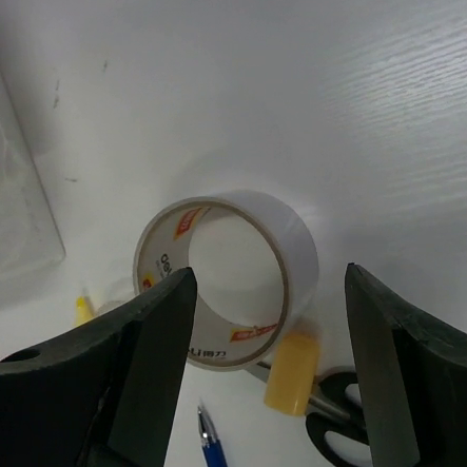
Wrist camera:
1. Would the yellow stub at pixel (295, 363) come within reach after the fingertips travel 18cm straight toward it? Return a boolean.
True
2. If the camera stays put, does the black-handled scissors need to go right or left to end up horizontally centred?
Left.
